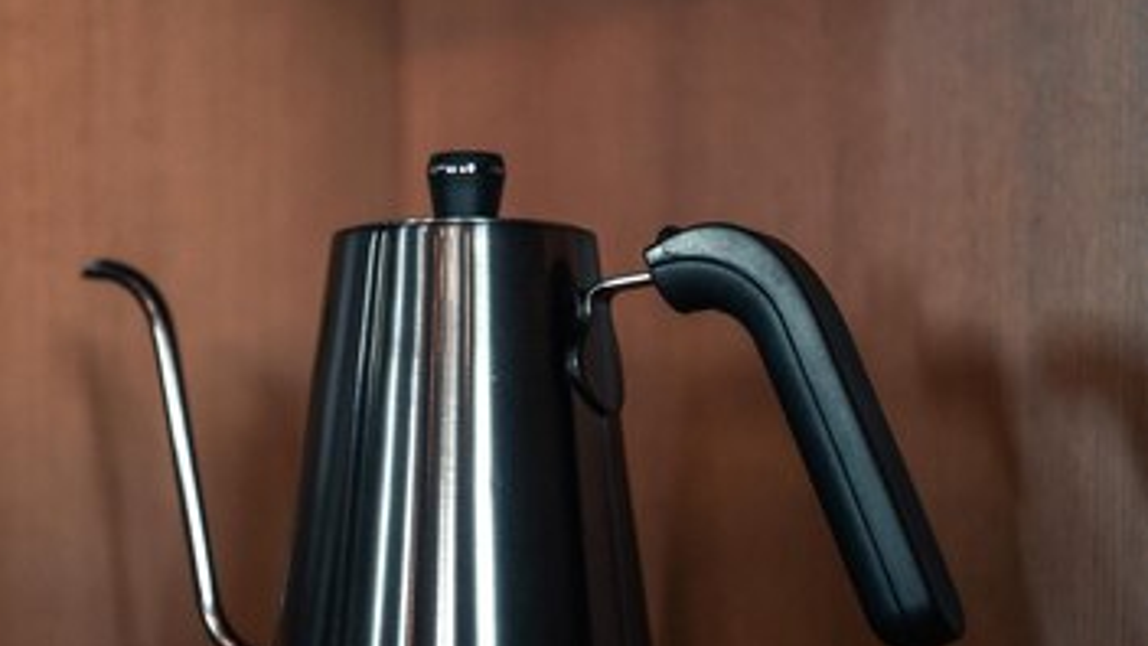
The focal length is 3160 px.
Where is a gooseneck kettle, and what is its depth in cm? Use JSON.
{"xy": [510, 530], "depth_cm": 101.5}
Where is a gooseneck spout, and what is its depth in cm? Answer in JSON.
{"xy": [184, 458], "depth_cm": 111.7}
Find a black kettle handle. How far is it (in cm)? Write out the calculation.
Position in the image: (823, 419)
Endpoints: (715, 226), (950, 641)
Span in the image = √((950 - 715)² + (641 - 226)²) = 477 px
Actual span ≈ 14.8 cm
Distance from the camera = focal length × actual span / span in the image = 3160 × 14.8 / 477 = 98.0 cm
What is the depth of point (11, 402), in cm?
123.8
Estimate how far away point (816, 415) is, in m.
0.985
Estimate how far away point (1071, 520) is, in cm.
113.4
